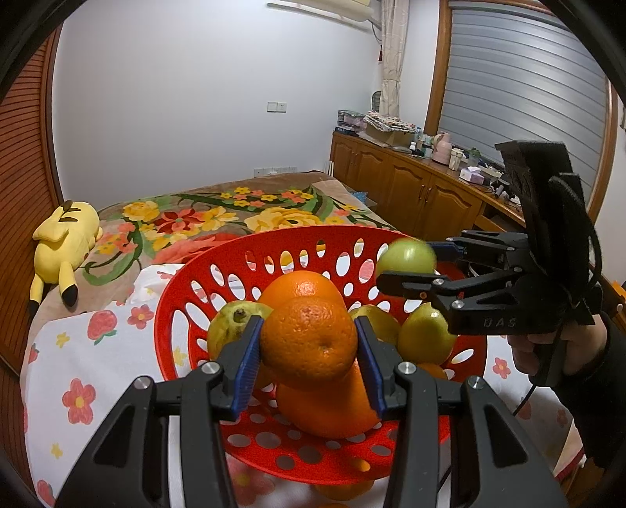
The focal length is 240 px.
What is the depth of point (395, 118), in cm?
159.8
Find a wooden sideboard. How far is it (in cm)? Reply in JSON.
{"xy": [420, 196], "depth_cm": 140.2}
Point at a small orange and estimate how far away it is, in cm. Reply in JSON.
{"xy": [309, 335], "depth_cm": 9.2}
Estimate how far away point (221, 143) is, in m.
1.661
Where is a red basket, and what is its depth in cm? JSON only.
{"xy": [261, 440], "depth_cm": 10.6}
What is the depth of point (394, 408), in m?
0.061
